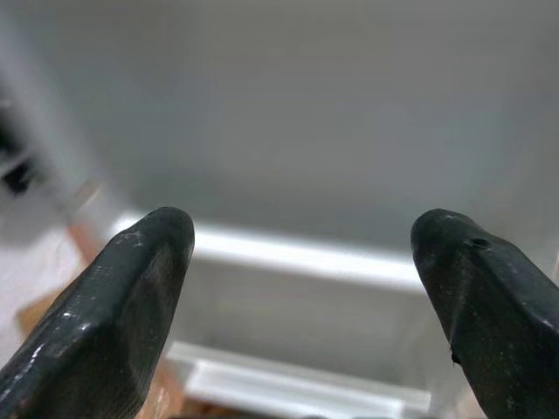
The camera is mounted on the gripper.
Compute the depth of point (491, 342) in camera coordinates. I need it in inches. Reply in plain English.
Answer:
The photo places point (491, 342) at a depth of 2.6 inches.
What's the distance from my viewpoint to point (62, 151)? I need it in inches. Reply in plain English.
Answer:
In this image, the depth of point (62, 151) is roughly 10.4 inches.
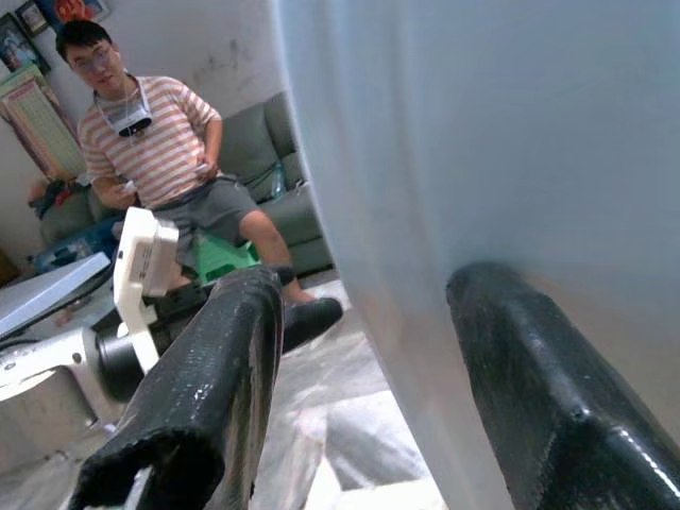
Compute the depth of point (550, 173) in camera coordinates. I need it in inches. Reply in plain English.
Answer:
The photo places point (550, 173) at a depth of 3.4 inches.
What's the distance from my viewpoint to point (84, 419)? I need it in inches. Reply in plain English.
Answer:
In this image, the depth of point (84, 419) is roughly 10.1 inches.
